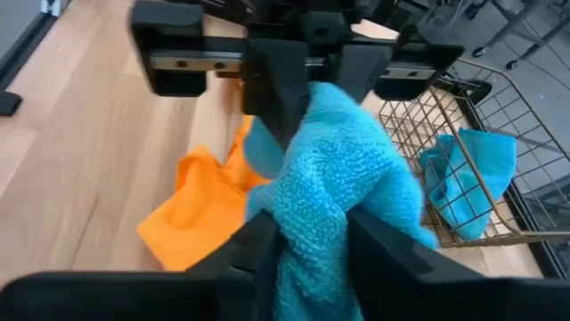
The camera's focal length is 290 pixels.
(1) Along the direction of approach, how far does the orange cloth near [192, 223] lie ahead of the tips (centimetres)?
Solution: 11.6cm.
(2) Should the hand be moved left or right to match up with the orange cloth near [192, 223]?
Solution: Left.
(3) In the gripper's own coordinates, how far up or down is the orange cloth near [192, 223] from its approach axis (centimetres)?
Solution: Down 7.9cm.
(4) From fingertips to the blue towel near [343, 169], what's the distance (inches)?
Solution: 1.1in.
